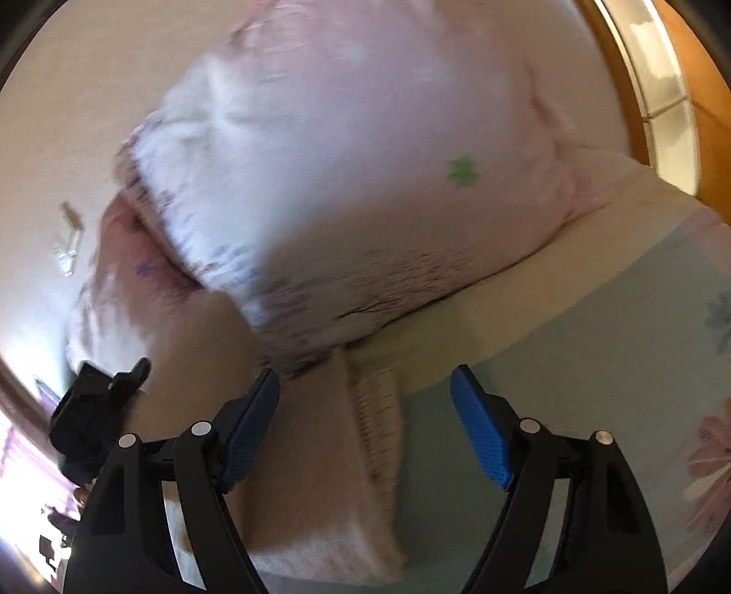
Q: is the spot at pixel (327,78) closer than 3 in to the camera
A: no
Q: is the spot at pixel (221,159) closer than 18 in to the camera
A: yes
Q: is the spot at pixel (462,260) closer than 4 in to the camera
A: no
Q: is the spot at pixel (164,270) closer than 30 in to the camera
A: yes
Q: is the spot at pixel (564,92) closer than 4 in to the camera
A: no
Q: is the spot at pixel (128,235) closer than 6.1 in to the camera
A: no
